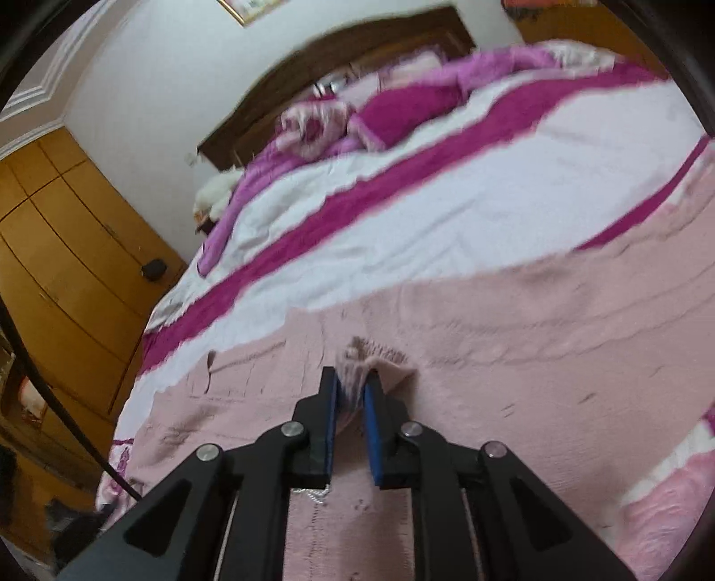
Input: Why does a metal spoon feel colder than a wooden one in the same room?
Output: Metal conducts heat away from your hand faster than wood does.
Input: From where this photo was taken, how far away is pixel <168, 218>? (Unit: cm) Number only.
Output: 196.1
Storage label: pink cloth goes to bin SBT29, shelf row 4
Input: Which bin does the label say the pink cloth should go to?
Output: The label says it should go to bin SBT29.
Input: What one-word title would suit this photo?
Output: Bedroom
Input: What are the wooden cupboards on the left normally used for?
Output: They are normally used for storing clothes and household things.
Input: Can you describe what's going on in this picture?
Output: A gripper with two dark fingers is pinching a fold of pale pink fabric spread out on a bed. The bed has white and magenta bedding with a purple cloth heaped near a dark wooden headboard. Wooden cupboards stand along the wall at the left.
